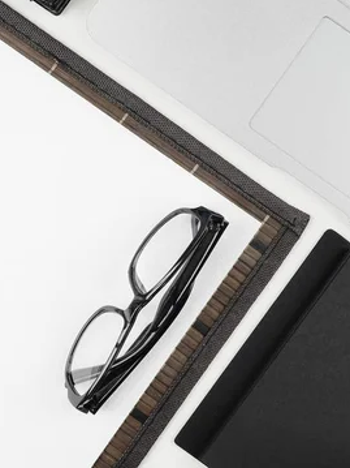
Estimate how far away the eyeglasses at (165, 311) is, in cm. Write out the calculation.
Edge pixels: (208, 209), (71, 405)
True size: about 17.9 cm
Size in the image = sqrt((208 - 71)^2 + (405 - 209)^2) = 239 px
Focal length: about 680 px
Distance = focal length * true size / size in the image = 680 * 17.9 / 239 = 50.9 cm
